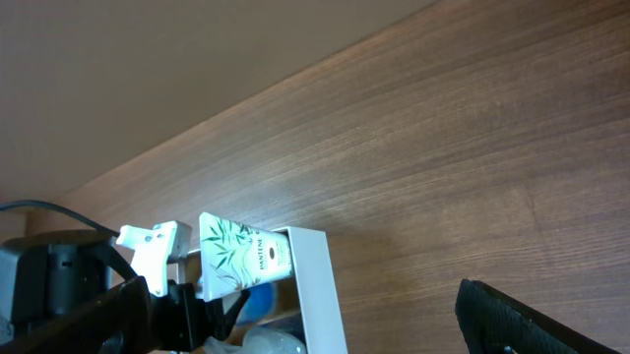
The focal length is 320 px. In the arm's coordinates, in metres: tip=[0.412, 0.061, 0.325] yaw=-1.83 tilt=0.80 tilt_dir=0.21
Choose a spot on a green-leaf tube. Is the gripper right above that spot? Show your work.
Green-leaf tube: at (235, 258)
Going straight down, the gripper lands at: (428, 269)
Offset right in the picture ≈ -0.152 m
Offset up in the picture ≈ 0.012 m
Picture right, in the arm's axes = (cos(yaw), sin(yaw)) = (cos(-1.83), sin(-1.83)) = (-0.256, -0.967)
Picture up, in the arm's axes = (-sin(yaw), cos(yaw)) = (0.967, -0.256)
Move = offset right × picture right + offset up × picture up = -0.152 × (-0.256, -0.967) + 0.012 × (0.967, -0.256) = (0.051, 0.144) m
Goal = tip + move = (0.412, 0.061) + (0.051, 0.144) = (0.463, 0.205) m
Distance to move = √(0.051² + 0.144²) = 0.153 m
Lined up (within 0.02 m)? 0.153 ≥ 0.02, so no
